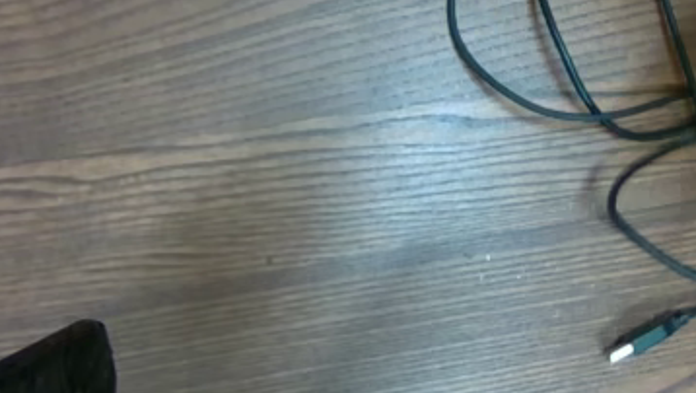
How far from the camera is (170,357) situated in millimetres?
331

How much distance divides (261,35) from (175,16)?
4.4cm

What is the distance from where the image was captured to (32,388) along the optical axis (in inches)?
3.32

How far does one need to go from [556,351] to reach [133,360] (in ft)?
0.70

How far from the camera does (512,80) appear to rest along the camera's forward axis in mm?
333

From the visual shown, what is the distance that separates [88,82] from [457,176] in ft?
0.63

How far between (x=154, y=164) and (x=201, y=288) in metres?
0.07

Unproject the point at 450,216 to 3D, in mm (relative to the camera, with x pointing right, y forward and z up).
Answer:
(54, 332, -11)

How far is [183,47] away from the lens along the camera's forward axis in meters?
0.33

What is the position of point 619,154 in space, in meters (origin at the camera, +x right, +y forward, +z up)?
(0.150, 0.333, 0.023)

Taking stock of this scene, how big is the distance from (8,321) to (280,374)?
13.1 centimetres

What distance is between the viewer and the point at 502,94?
13.05 inches

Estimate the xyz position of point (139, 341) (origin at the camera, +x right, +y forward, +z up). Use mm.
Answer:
(-100, 331, -70)

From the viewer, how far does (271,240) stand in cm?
33.1

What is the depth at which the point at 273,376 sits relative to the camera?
0.33 metres

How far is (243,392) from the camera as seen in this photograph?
0.33 meters

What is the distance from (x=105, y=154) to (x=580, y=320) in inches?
10.19

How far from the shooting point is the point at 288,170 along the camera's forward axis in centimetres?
33.2
